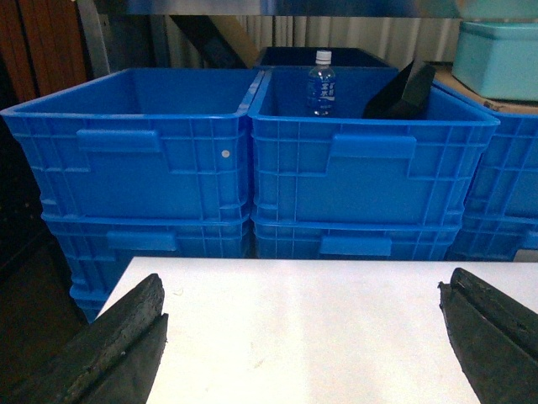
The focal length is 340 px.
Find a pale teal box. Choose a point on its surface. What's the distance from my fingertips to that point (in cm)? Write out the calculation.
Where the fingertips would meet: at (306, 286), depth ≈ 10.0 cm
Pale teal box: at (496, 63), depth ≈ 50.6 cm
Ahead = object depth - fingertip depth = 50.6 - 10.0 = 40.6 cm
Right of the fingertips ≈ 31.9 cm
Down from the fingertips ≈ -24.1 cm
Distance = √(ahead² + right² + down²) = √(40.6² + 31.9² + (-24.1)²) = 57.0 cm
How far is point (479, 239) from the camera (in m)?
0.545
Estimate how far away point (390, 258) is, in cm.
52.6
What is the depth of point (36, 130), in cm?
43.3
